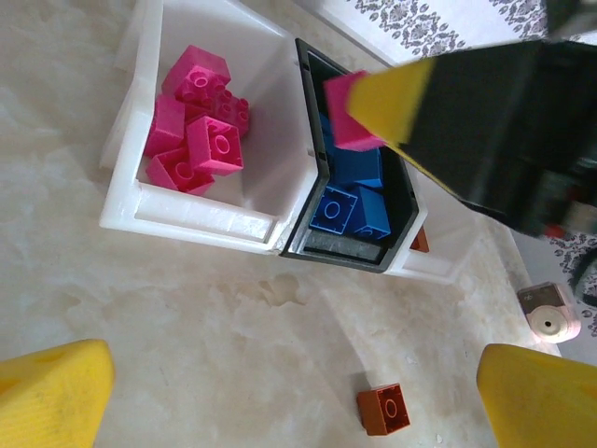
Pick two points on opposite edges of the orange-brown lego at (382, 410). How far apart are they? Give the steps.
True size ≈ 3.7 cm
Opposite edges: (361, 416), (405, 405)
Size in pixels = √((405 - 361)² + (416 - 405)²) = 45 px
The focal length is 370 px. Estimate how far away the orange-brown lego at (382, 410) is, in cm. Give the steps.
Depth = focal length × true size / size in pixels = 370 × 3.7 / 45 = 30.4 cm
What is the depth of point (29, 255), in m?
0.19
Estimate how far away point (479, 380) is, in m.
0.10
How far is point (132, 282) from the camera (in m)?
0.22
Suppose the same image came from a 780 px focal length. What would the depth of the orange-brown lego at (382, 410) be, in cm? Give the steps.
Depth = focal length × true size / size in pixels = 780 × 3.7 / 45 = 64.1 cm
